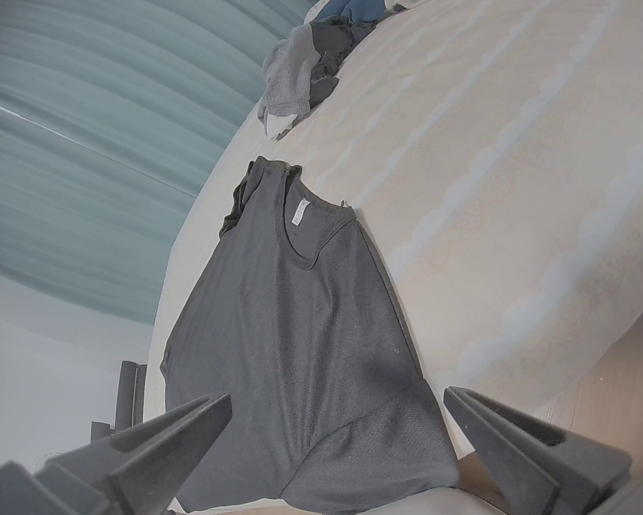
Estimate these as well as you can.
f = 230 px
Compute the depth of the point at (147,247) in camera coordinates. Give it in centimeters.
Roughly 179.0 cm.
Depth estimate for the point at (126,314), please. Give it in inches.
It's about 83.4 in away.
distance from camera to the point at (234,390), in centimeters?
I'd say 24.1 cm.
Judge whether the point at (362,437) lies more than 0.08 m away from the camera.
Yes.
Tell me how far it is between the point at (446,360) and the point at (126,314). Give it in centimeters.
About 304.5 cm apart.
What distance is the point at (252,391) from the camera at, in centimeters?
Maybe 21.6 cm.
